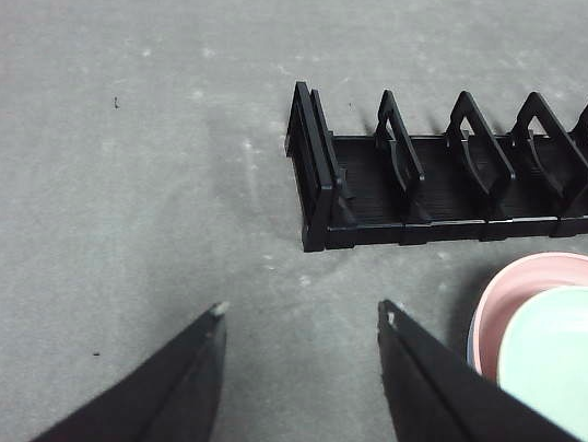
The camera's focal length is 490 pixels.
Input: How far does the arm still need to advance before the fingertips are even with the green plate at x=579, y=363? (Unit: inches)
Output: Something like 7.9 in.
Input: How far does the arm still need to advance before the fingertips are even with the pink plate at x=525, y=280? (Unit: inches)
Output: Something like 9.4 in.
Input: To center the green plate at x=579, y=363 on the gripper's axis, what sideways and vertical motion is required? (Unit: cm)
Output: It's 20.5 cm to the right and 17.5 cm down in the gripper's frame.
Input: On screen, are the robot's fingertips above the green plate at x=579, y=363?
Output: Yes.
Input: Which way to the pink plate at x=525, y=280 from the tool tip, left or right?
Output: Right!
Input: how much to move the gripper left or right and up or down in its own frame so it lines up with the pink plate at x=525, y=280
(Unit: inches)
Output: The alignment correction needed for the pink plate at x=525, y=280 in the tool frame is 6.8 in to the right and 5.0 in down.
